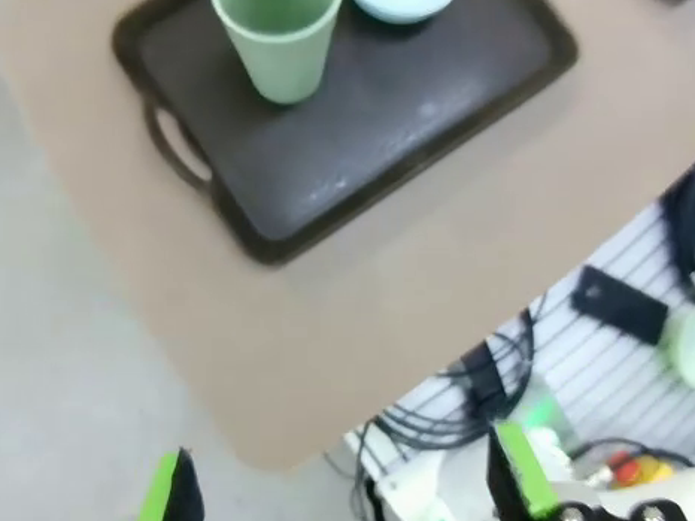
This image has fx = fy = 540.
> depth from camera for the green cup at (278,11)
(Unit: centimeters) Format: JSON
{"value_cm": 43.7}
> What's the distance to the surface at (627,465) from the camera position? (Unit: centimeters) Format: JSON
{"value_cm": 61.4}
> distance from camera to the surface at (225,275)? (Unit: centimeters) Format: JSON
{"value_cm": 48.2}
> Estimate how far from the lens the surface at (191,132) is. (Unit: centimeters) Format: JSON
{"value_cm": 47.9}
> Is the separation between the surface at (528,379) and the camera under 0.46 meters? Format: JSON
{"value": false}
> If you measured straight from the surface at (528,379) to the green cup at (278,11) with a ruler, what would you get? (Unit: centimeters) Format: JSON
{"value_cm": 49.4}
